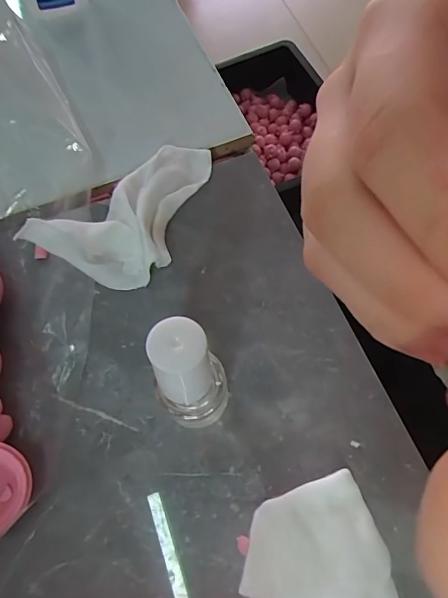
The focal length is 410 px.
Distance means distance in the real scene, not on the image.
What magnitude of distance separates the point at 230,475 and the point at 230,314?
5.8cm

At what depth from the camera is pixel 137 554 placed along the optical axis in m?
0.131

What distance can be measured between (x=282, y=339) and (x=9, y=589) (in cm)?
12.0

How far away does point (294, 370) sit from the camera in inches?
5.98

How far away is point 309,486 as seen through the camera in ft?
0.415

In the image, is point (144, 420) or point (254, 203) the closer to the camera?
point (144, 420)

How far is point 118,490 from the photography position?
0.138 m

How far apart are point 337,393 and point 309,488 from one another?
3.5 centimetres

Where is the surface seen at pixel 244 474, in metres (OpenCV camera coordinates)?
(0.007, 0.059, 0.139)

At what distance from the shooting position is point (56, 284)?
6.61 inches

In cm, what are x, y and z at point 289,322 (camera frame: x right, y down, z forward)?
(2.5, 0.9, 15.9)

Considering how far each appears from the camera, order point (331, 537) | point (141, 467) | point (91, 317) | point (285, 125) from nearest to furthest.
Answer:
point (331, 537) → point (141, 467) → point (91, 317) → point (285, 125)

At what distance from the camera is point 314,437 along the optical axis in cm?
14.3

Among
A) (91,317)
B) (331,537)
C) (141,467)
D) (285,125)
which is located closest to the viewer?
(331,537)

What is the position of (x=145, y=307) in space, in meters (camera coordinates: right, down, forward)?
(-0.031, 0.003, 0.164)

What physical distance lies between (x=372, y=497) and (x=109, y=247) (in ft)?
0.432

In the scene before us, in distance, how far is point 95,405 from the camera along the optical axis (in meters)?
0.150

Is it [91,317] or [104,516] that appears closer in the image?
[104,516]

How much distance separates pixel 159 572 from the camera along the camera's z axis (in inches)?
5.06

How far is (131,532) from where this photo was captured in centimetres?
13.3

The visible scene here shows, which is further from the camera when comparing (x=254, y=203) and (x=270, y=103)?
(x=270, y=103)

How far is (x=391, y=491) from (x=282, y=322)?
67 millimetres

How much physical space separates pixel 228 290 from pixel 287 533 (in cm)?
8.7
